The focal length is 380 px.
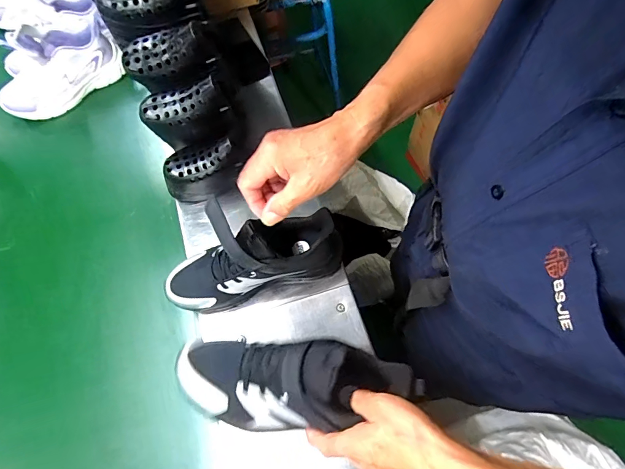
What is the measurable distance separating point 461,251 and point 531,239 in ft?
0.261

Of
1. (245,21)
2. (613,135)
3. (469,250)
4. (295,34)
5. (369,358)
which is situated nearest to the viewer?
(613,135)

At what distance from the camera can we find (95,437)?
1.761 ft

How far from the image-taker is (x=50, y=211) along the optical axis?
2.224 ft

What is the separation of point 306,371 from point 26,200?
2.080 ft

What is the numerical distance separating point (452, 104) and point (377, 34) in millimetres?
1765

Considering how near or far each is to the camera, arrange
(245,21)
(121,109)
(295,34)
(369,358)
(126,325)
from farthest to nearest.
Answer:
(295,34), (245,21), (121,109), (126,325), (369,358)

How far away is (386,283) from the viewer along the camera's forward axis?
4.126 feet

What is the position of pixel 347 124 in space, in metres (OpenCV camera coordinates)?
(0.033, -0.104, 0.357)

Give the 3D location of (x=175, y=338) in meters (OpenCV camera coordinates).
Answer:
(-0.212, 0.161, 0.588)

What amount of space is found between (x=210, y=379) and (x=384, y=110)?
1.101ft

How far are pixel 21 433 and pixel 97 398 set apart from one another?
13.9cm

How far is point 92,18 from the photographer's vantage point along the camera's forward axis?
0.756 m

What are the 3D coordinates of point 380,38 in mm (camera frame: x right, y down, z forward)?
(337, -966, 1868)

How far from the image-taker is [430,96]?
15.31 inches

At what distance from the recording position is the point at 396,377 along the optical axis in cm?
38.1

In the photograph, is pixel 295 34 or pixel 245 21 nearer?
pixel 245 21

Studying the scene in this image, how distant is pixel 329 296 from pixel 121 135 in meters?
0.522

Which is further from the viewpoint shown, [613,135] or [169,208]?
[169,208]

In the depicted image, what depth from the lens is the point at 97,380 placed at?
0.544 m

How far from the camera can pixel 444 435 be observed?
1.024ft

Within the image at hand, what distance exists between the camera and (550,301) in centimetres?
23.7

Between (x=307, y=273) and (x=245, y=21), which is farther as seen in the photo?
(x=245, y=21)
